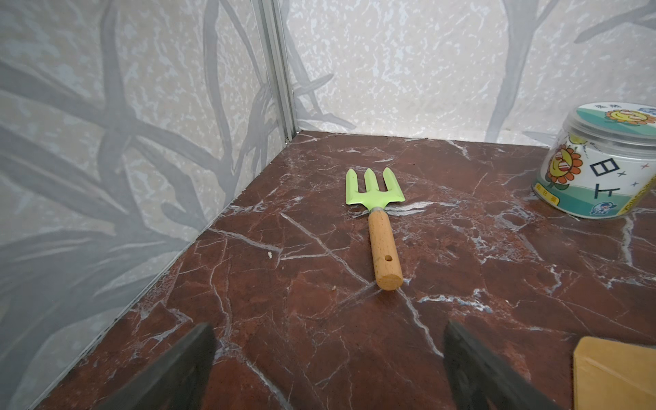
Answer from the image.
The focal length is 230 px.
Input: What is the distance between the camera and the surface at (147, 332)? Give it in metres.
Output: I'd say 0.194 metres.
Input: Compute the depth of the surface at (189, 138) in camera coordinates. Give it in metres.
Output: Around 0.315 metres.
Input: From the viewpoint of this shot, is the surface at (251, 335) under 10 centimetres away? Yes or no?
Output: no
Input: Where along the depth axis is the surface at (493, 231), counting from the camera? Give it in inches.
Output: It's 9.4 inches away.
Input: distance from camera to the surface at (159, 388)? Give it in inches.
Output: I'd estimate 2.6 inches.
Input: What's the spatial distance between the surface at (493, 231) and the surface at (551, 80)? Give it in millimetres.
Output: That's roughly 269 millimetres.
